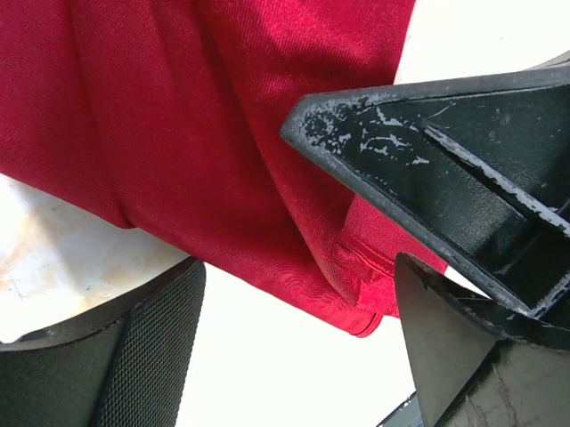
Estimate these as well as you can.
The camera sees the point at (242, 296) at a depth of 17.5 centimeters.
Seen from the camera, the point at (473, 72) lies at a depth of 21.2 centimeters.
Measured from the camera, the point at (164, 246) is 14.2 centimeters away.
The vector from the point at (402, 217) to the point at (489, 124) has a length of 3.2 centimeters.
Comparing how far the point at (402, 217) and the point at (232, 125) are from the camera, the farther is the point at (232, 125).
